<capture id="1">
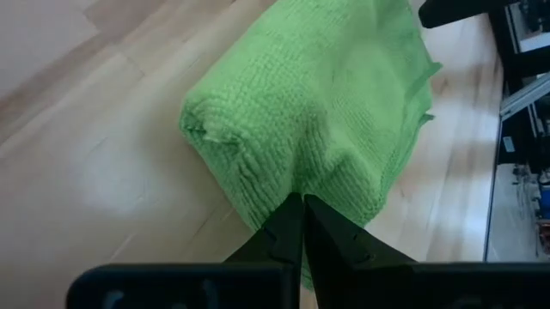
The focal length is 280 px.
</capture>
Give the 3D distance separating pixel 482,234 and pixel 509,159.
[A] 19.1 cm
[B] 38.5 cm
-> B
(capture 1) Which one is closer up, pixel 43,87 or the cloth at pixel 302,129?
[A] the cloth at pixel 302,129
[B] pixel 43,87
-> B
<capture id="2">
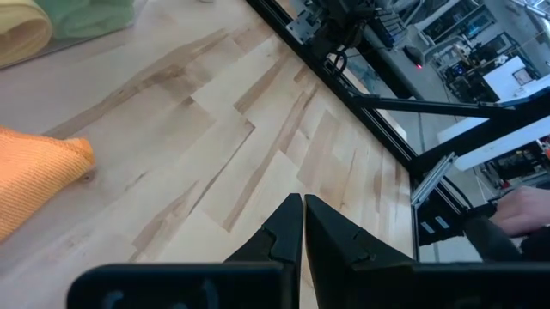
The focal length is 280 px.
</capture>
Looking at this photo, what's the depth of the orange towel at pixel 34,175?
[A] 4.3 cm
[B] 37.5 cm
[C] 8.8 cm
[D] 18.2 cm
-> D
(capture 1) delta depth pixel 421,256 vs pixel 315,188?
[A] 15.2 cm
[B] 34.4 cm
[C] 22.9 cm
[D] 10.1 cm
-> D
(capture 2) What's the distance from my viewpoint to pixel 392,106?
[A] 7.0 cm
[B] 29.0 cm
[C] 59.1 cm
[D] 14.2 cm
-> C
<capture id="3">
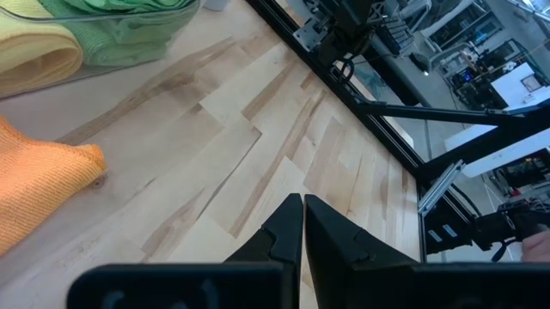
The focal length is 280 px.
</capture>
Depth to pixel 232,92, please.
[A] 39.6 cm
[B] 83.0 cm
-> A
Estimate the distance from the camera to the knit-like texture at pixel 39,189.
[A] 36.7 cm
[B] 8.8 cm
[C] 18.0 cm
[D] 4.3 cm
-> C
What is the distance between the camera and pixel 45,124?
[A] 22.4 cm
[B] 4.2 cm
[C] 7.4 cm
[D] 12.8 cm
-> A
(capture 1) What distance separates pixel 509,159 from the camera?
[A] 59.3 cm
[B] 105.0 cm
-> A
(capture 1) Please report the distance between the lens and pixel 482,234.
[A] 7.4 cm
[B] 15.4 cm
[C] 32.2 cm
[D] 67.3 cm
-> C
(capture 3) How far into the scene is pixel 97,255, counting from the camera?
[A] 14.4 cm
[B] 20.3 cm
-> B
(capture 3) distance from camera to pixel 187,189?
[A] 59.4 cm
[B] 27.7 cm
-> B
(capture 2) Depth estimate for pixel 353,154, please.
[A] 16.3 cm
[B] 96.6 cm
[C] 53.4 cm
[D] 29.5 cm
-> C
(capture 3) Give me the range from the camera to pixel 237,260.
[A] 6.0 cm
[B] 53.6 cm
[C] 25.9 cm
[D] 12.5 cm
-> A
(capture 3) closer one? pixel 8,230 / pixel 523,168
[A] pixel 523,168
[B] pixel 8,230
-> B
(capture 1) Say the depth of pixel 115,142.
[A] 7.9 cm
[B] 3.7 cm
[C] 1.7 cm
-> A
